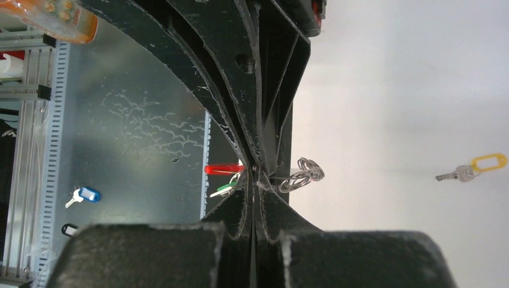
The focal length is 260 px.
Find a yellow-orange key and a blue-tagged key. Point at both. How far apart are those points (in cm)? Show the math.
Yellow-orange key: at (490, 162), depth ≈ 40.2 cm
Blue-tagged key: at (90, 195), depth ≈ 52.6 cm
Gap in the image plane ≈ 71.2 cm
Depth gap = 52.6 - 40.2 = 12.4 cm
Straight-line distance = sqrt(gap in the image plane^2 + depth gap^2) = sqrt(71.2^2 + 12.4^2) = 72.3 cm
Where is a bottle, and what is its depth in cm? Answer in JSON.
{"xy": [59, 17], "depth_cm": 47.3}
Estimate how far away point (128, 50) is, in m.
0.539
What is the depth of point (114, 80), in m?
0.541
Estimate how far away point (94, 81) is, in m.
0.551
